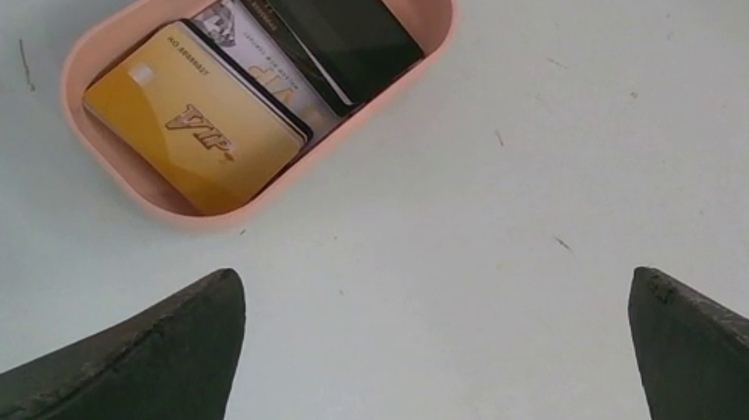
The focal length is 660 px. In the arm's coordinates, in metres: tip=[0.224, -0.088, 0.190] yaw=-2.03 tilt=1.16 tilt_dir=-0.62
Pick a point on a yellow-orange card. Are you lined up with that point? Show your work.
Yellow-orange card: pixel (201, 123)
Going straight down, the gripper lands at: (308, 327)
Error right in the image ≈ -0.056 m
Error up in the image ≈ 0.093 m
Image right, in the arm's axes = (cos(yaw), sin(yaw)) = (cos(-2.03), sin(-2.03)) = (-0.443, -0.896)
Image up, in the arm's axes = (-sin(yaw), cos(yaw)) = (0.896, -0.443)
Move = error right * image right + error up * image up = -0.056 * (-0.443, -0.896) + 0.093 * (0.896, -0.443) = (0.108, 0.009) m
Goal = tip + move = (0.224, -0.088) + (0.108, 0.009) = (0.332, -0.079) m
Length of the move = sqrt(0.108^2 + 0.009^2) = 0.108 m
Lined up (within 0.02 m)? 0.108 >= 0.02, so no
